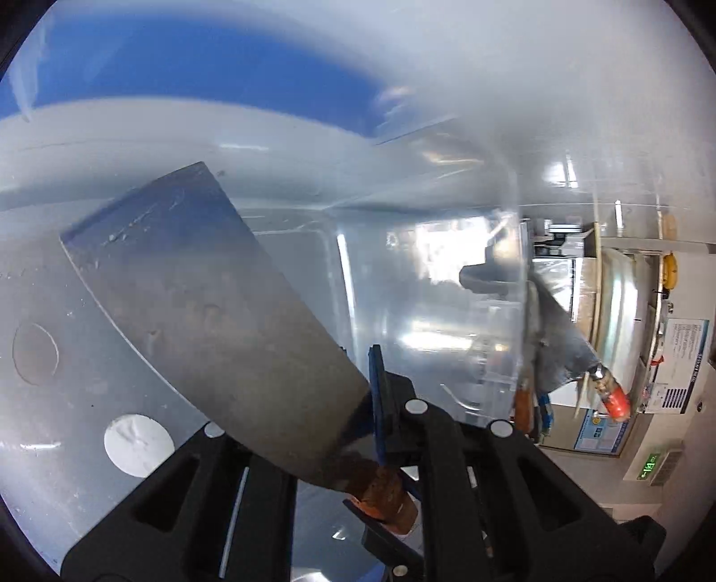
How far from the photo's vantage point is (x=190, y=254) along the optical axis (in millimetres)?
64

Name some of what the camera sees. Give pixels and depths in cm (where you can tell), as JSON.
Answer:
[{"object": "translucent plastic bin", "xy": [403, 278]}, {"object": "reddish handle", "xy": [615, 401]}, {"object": "grey blade", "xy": [210, 305], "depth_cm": 6.6}]

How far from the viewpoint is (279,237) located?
0.704 feet

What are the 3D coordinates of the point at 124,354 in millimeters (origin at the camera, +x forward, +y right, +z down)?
(132, -152, 43)

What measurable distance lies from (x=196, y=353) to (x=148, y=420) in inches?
6.18

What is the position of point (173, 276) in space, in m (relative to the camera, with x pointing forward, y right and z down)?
(0.061, -0.047, -0.003)

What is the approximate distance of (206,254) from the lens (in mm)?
67

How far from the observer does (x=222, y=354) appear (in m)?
0.065

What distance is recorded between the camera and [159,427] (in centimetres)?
14.7

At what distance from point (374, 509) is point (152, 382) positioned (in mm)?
162

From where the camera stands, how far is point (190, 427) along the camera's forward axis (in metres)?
0.164

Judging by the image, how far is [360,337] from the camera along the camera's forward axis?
26.5 cm

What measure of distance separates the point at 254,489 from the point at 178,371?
0.115 feet

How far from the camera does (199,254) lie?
0.214 ft
